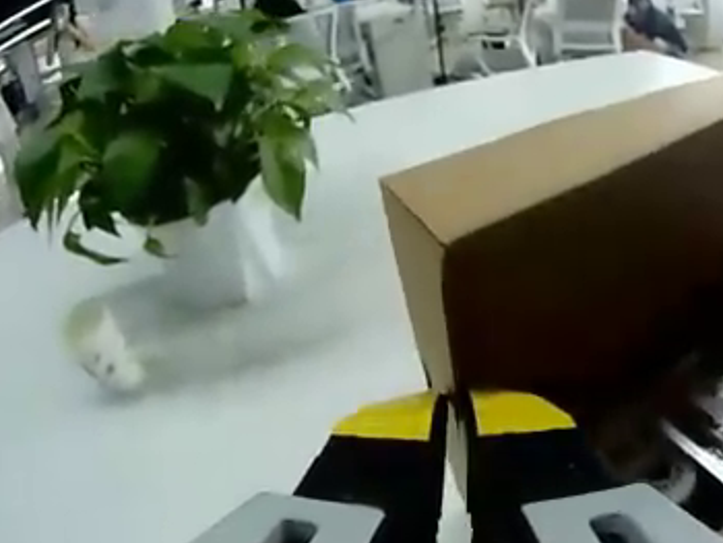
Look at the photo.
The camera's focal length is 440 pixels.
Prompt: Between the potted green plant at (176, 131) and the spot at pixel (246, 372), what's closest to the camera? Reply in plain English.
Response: The potted green plant at (176, 131) and the spot at pixel (246, 372) differ in depth, and the closer of them is the potted green plant at (176, 131).

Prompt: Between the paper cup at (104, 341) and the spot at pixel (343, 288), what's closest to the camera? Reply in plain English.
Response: The paper cup at (104, 341) and the spot at pixel (343, 288) differ in depth, and the closer of them is the paper cup at (104, 341).

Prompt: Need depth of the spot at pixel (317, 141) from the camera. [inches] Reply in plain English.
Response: The spot at pixel (317, 141) appears at a camera distance of 33 in.

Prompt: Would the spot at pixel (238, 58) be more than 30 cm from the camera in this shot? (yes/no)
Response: Yes.

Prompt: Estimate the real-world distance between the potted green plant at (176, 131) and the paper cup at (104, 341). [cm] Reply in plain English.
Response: The actual distance between the potted green plant at (176, 131) and the paper cup at (104, 341) is close to 21 cm.

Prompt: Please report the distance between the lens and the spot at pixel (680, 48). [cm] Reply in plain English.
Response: The distance between the lens and the spot at pixel (680, 48) is 228 cm.

